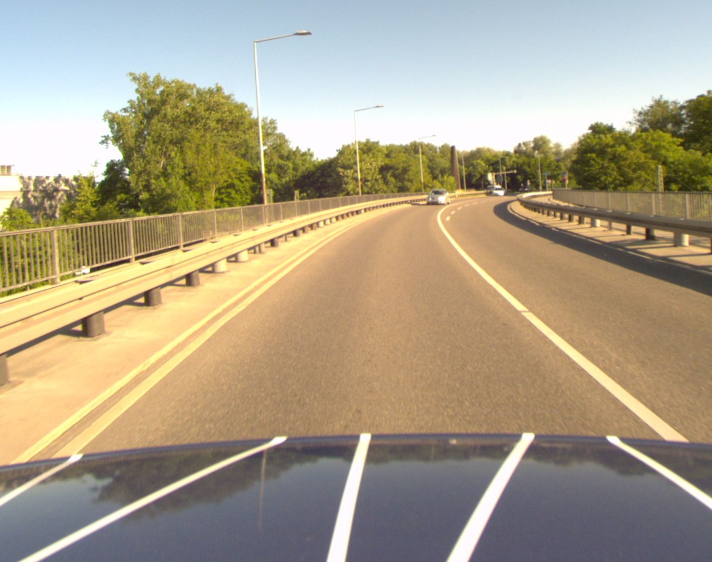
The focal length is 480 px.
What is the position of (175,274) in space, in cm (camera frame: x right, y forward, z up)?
(-233, 630, 10)

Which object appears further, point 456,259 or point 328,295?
point 456,259

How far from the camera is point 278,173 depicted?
238ft

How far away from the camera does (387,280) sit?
903 cm

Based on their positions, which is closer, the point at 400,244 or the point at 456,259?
the point at 456,259

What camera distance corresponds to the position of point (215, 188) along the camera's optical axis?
223ft

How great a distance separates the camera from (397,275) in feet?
31.1

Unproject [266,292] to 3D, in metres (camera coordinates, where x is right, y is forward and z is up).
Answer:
(-1.52, 8.32, -0.16)

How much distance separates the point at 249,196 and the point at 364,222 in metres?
52.7

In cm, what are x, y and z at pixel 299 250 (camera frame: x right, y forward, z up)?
(-157, 1323, 88)

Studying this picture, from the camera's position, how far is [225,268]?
910cm

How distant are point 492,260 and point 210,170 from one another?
5824cm

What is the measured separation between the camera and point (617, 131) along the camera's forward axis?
241 feet

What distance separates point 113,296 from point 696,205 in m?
15.9

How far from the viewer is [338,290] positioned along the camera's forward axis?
8333 millimetres

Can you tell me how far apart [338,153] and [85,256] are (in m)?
59.3

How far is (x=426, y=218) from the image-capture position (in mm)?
25468

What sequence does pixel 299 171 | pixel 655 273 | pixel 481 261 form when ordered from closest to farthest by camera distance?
pixel 655 273 < pixel 481 261 < pixel 299 171

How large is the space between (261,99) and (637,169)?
64.0m

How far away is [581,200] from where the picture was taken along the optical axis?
26936 millimetres

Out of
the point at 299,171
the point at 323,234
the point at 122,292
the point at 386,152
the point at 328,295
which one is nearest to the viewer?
the point at 122,292

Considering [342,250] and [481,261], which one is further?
[342,250]

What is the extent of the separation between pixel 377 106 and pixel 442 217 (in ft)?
58.4
